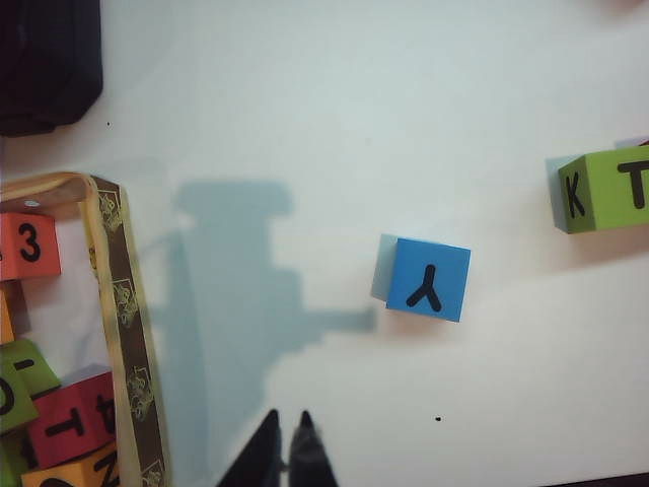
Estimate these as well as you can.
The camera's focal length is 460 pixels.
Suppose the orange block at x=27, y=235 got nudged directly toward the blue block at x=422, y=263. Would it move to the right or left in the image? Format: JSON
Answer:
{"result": "right"}
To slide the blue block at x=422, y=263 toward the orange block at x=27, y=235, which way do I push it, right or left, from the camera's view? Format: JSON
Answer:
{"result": "left"}
